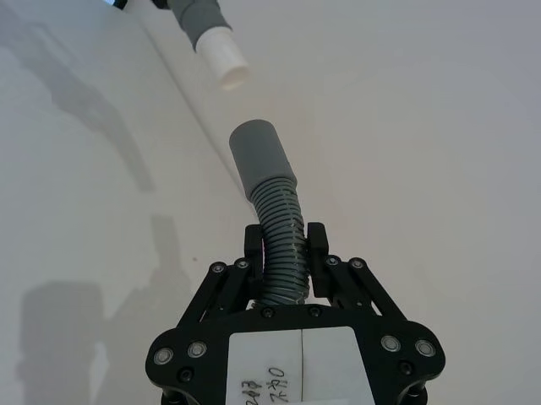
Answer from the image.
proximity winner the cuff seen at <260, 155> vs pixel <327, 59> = cuff seen at <260, 155>
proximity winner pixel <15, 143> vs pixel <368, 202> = pixel <15, 143>
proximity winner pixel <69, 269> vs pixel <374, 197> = pixel <69, 269>
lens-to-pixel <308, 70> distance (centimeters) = 47.4
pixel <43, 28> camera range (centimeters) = 42.1
